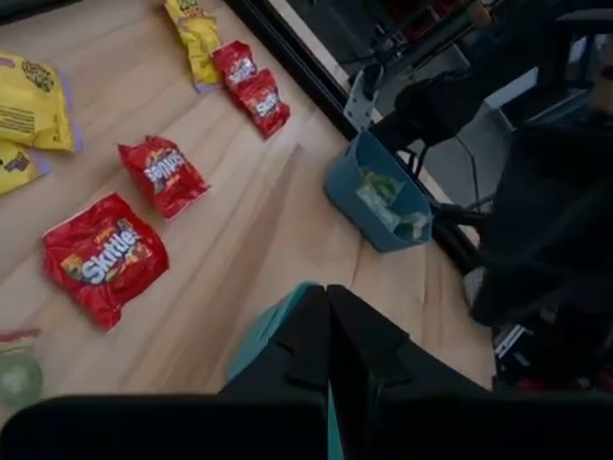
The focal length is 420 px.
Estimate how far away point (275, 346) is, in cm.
7.1
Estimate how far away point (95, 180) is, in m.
0.298
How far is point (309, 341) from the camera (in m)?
0.073
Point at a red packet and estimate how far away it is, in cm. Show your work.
Pixel: (106, 257)
Edge pixels: (66, 219), (141, 292)
Size in the image = sqrt((141 - 66)^2 + (292 - 219)^2) = 105 px
True size ≈ 6.7 cm
Depth = focal length * true size / size in the image = 420 * 6.7 / 105 = 26.8 cm
